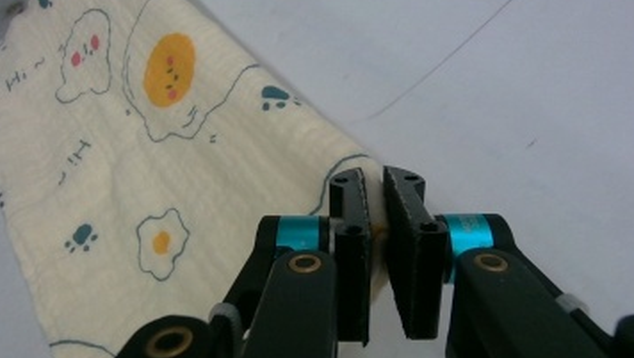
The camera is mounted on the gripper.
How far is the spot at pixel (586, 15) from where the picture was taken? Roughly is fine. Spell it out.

Seventeen centimetres

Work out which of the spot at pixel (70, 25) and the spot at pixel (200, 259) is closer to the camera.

The spot at pixel (200, 259)

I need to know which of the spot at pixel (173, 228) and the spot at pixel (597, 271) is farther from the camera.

The spot at pixel (173, 228)

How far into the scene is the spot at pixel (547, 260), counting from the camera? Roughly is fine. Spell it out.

Thirteen centimetres

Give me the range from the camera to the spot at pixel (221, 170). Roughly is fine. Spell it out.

Seventeen centimetres

